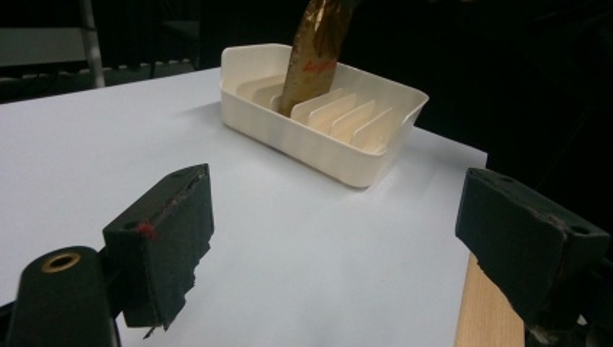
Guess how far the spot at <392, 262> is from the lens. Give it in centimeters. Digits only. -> 26.5
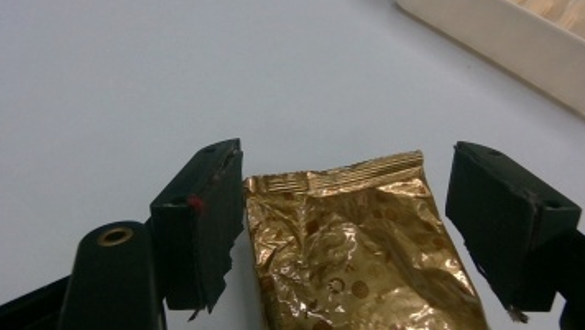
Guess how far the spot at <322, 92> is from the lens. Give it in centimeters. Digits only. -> 23.2
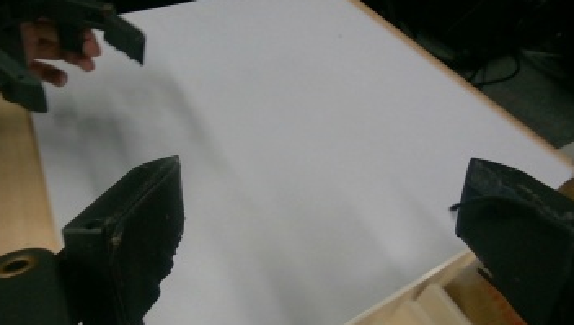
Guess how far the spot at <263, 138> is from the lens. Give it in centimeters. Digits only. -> 39.0
